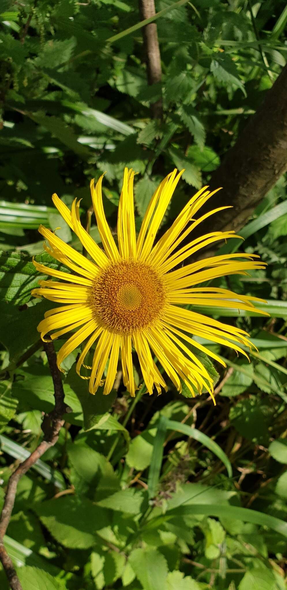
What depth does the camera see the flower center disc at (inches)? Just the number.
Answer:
7.4
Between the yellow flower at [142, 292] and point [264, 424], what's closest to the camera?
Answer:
yellow flower at [142, 292]
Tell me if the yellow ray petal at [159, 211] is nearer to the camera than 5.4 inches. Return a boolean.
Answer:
false
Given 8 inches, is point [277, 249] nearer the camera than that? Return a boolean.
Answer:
false
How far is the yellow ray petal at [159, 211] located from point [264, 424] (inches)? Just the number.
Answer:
6.1
